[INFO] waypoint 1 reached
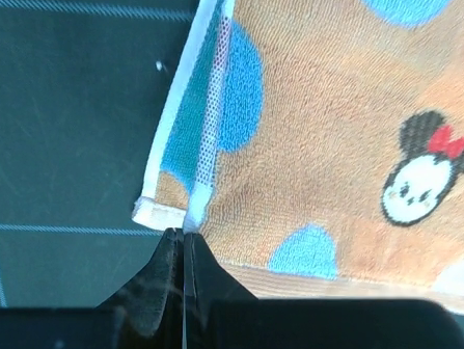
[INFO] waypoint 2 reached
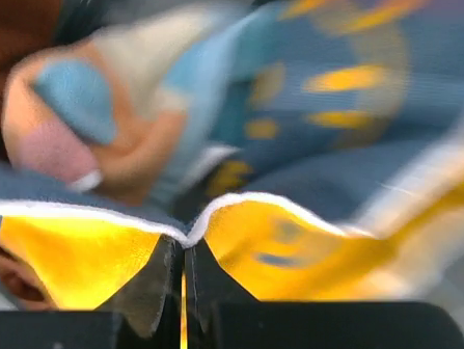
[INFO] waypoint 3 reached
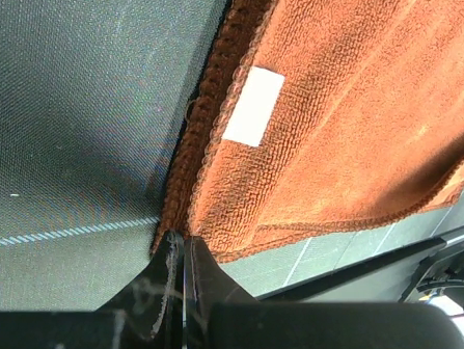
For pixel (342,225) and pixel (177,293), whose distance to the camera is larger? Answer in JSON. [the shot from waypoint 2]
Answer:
{"result": "pixel (342,225)"}
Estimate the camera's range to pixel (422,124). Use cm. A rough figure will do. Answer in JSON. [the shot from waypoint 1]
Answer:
{"result_cm": 19}
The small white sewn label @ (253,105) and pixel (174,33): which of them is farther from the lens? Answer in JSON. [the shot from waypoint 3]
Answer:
{"result": "small white sewn label @ (253,105)"}
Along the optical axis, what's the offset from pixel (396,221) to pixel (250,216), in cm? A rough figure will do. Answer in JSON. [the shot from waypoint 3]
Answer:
{"result_cm": -10}
